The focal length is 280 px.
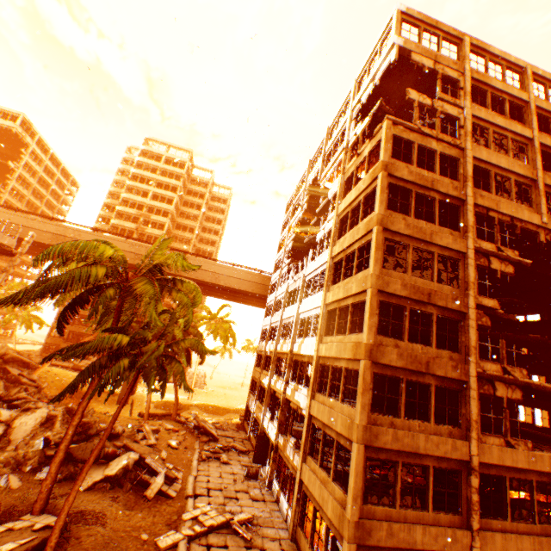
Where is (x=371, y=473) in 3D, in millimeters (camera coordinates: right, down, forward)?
(5512, 11346, 15820)

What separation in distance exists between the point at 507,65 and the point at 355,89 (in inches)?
387

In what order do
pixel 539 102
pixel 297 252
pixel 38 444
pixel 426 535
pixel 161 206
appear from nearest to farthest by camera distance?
pixel 426 535
pixel 38 444
pixel 539 102
pixel 297 252
pixel 161 206

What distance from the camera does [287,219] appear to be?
37.4 metres

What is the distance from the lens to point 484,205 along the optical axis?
14617mm

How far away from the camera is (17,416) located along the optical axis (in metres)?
16.9

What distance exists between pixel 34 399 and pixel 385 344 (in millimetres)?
24814

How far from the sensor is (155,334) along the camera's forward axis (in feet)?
105

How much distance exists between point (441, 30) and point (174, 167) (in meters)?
53.9

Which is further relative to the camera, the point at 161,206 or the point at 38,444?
the point at 161,206

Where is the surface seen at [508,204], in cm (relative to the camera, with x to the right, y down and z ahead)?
(1273, -388, 1506)

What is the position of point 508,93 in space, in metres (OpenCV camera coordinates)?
(14.83, -11.60, 17.55)

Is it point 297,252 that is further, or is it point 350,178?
point 297,252

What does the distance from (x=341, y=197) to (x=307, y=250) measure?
14405 millimetres

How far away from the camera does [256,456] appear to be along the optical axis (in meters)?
21.1

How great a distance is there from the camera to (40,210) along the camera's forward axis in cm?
6291

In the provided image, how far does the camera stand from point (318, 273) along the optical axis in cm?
1939

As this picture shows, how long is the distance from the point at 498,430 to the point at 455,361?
463 inches

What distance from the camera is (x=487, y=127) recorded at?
16.4 meters

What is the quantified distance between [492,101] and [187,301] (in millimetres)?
23389

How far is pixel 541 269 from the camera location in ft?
87.8

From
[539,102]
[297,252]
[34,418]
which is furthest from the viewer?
[297,252]

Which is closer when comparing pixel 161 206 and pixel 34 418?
pixel 34 418
